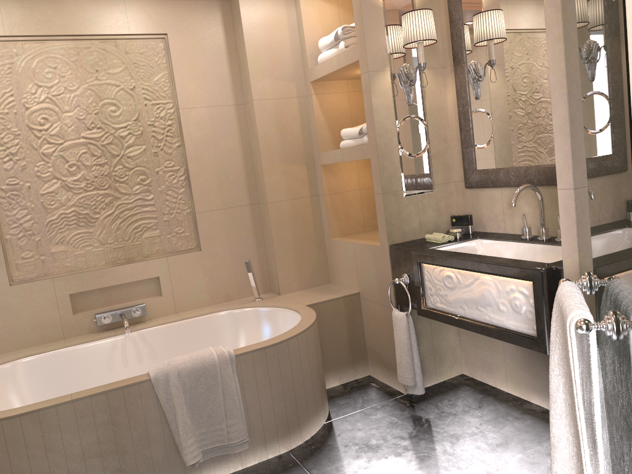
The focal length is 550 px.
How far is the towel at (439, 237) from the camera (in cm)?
289.5
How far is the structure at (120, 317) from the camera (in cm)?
313.6
